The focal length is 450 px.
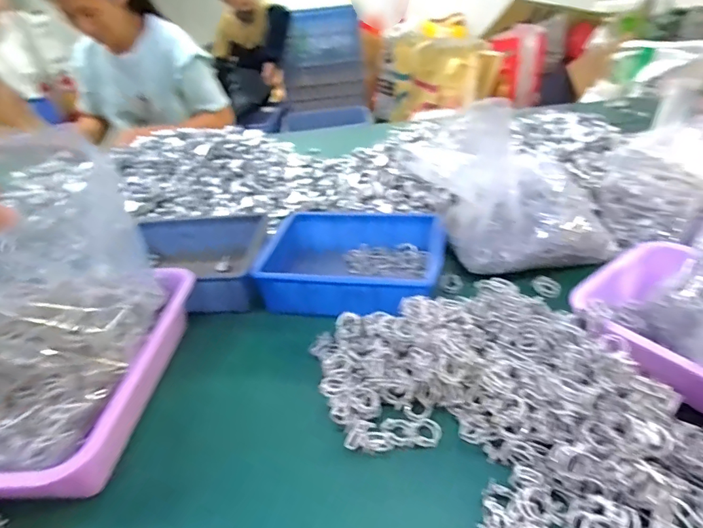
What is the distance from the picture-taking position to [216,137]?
3.098 ft

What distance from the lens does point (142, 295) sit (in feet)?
1.59

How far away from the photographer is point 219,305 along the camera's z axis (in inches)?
24.11

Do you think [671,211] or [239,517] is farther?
[671,211]

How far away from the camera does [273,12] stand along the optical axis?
2480 mm

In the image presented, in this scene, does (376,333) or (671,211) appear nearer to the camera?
(376,333)

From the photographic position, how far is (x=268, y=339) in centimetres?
60.0

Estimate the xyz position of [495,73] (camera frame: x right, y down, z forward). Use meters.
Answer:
(0.713, -0.943, 2.218)

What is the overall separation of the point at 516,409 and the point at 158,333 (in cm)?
37.3

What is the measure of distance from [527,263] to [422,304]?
0.599 ft

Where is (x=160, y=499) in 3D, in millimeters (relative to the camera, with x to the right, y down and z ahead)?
(-188, 231, 441)

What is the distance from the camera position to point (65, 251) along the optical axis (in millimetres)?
826

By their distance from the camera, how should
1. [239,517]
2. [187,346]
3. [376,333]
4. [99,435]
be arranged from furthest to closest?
[187,346] > [376,333] > [239,517] > [99,435]

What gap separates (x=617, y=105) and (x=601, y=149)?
470 millimetres

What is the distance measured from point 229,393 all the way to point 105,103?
1.18 meters

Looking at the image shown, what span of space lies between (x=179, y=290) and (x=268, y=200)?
36.2 cm

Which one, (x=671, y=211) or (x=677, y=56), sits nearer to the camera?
(x=671, y=211)

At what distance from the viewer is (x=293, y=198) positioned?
0.90m

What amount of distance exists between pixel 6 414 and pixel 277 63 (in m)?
2.62

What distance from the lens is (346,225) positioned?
2.348 ft

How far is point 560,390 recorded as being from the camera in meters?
0.40

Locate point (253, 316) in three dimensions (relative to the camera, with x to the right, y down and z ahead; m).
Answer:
(-0.136, 0.073, 0.625)

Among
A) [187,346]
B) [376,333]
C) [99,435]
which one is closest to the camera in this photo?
[99,435]
